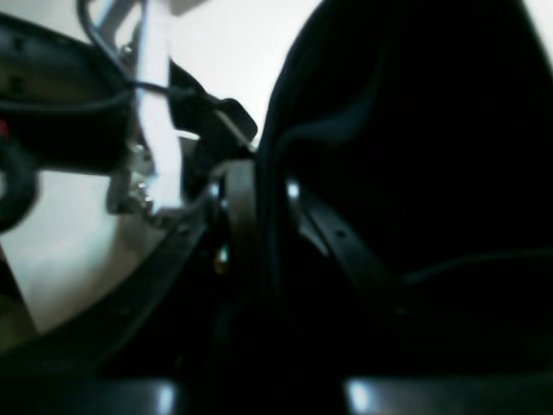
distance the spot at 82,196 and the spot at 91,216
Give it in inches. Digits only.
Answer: 0.8
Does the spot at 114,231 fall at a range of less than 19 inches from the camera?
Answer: yep
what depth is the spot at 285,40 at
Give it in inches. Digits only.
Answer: 10.6
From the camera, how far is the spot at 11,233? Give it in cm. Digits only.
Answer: 21.2
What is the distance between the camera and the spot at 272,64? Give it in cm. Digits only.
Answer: 25.8
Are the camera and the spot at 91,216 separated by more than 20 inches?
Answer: nope
